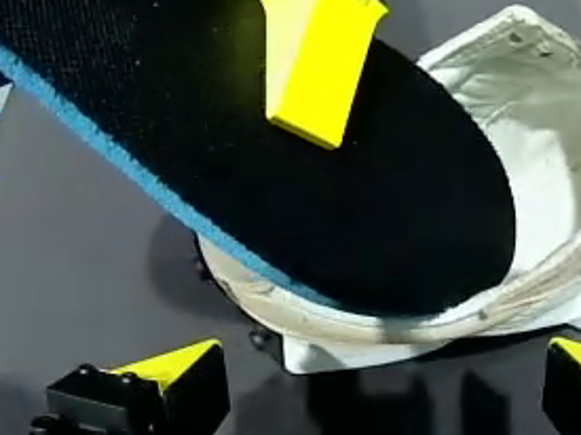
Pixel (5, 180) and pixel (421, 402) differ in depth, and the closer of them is pixel (421, 402).
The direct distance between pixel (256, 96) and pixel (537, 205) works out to 14.0 cm.
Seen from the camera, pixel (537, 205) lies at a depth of 16.9 cm.
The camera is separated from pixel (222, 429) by 20.6 cm.
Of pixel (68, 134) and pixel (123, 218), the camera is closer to pixel (123, 218).
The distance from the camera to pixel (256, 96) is 8.7 cm.
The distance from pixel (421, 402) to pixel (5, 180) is 33.5 cm.
